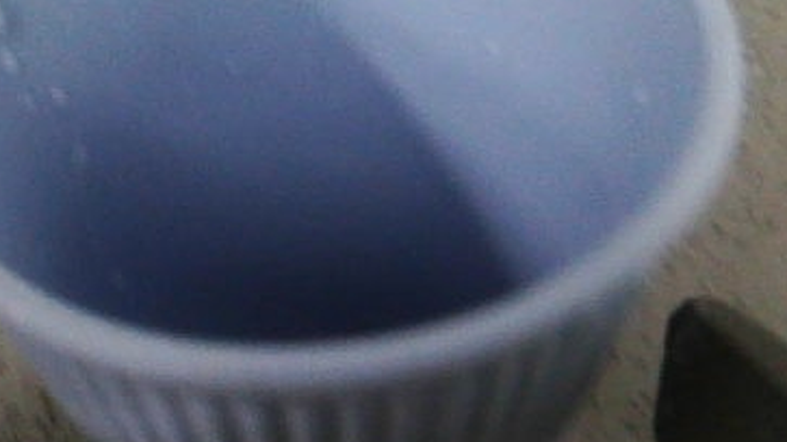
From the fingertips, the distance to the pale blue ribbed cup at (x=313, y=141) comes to 4.7 centimetres.
